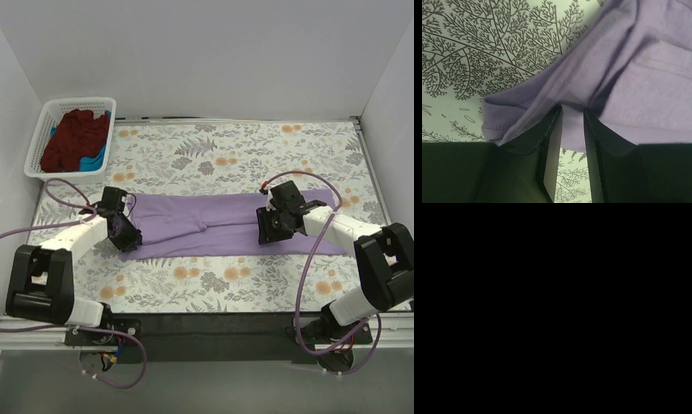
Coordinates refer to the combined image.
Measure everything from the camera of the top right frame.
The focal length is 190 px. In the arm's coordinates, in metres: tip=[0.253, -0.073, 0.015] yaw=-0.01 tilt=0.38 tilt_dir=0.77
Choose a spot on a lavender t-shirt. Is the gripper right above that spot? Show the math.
Lavender t-shirt: at (653, 67)
Spot straight below the gripper: (570, 109)
Error right in the image ≈ 0.064 m
Error up in the image ≈ 0.033 m
Image right, in the arm's axes = (cos(yaw), sin(yaw)) = (cos(-0.01), sin(-0.01)) = (1.000, -0.010)
Image up, in the arm's axes = (-sin(yaw), cos(yaw)) = (0.010, 1.000)
Move = error right * image right + error up * image up = 0.064 * (1.000, -0.010) + 0.033 * (0.010, 1.000) = (0.064, 0.032) m
Target = tip + move = (0.253, -0.073) + (0.064, 0.032) = (0.317, -0.041) m
Length of the move = sqrt(0.064^2 + 0.032^2) = 0.072 m
Lined up (within 0.02 m)? 0.072 >= 0.02, so no
